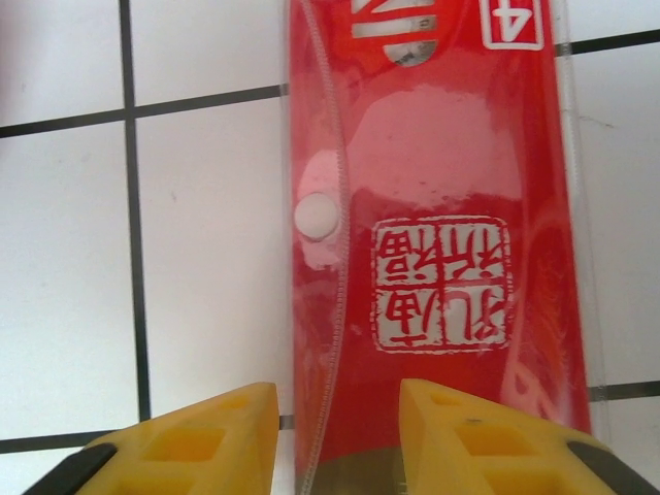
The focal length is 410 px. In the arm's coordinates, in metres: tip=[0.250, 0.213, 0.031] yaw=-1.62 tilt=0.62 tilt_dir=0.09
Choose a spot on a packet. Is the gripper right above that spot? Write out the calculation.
Packet: at (433, 205)
Spot straight below the gripper: (342, 392)
Gap right in the picture ≈ 0.025 m
Gap up in the picture ≈ 0.047 m
Picture right, in the arm's axes = (cos(yaw), sin(yaw)) = (cos(-1.62), sin(-1.62)) = (-0.049, -0.999)
Picture up, in the arm's axes = (-sin(yaw), cos(yaw)) = (0.999, -0.049)
Move = gap right · picture right + gap up · picture up = 0.025 · (-0.049, -0.999) + 0.047 · (0.999, -0.049) = (0.046, -0.027) m
Goal = tip + move = (0.250, 0.213) + (0.046, -0.027) = (0.296, 0.186) m
Length of the move = √(0.046² + (-0.027)²) = 0.053 m
Lined up (within 0.02 m)? 0.053 ≥ 0.02, so no
